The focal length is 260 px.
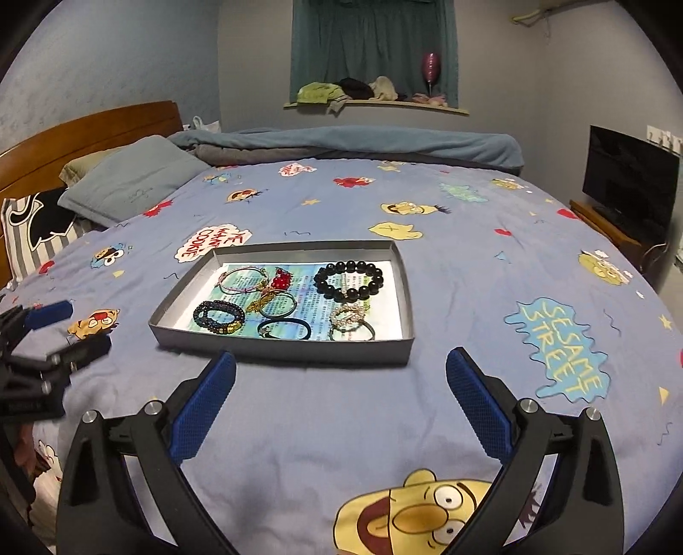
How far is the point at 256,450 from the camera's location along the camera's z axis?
167 mm

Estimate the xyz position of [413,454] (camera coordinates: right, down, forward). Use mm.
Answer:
(55, 127, 155)

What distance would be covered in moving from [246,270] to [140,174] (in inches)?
34.23

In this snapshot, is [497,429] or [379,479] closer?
[497,429]

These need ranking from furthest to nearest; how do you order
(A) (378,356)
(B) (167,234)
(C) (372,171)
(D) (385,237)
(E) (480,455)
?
(C) (372,171) > (B) (167,234) > (D) (385,237) > (A) (378,356) > (E) (480,455)

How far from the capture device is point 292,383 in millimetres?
222

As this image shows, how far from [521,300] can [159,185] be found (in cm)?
114.7

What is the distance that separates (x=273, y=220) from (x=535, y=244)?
554mm

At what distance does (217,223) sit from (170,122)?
4.824ft

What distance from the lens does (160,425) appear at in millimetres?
55

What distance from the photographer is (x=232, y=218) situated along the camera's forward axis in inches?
23.26

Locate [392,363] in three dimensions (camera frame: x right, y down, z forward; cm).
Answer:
(5.1, 7.9, 23.3)

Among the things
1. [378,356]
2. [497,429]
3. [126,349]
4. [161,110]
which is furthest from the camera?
[161,110]

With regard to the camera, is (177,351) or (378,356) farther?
(177,351)

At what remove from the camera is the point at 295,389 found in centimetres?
21.7

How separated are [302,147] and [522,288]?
1099mm

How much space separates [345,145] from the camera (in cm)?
109.0

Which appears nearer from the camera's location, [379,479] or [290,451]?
[379,479]

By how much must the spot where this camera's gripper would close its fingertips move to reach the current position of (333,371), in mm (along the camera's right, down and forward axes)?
(-6, 48, 103)

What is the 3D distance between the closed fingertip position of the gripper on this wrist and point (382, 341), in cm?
9.7

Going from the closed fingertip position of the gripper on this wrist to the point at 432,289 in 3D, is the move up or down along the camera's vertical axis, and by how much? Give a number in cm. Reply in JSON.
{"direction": "up", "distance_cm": 2.4}

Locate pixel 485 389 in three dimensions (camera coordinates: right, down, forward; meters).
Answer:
(0.051, 0.038, 0.075)

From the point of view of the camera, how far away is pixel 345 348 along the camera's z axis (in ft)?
0.734

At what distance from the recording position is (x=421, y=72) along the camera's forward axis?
203.5 centimetres

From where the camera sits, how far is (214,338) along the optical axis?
0.771ft

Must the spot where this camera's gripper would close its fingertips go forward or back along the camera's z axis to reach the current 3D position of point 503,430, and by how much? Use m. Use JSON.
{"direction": "back", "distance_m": 0.071}

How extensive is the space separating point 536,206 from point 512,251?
39.0 centimetres
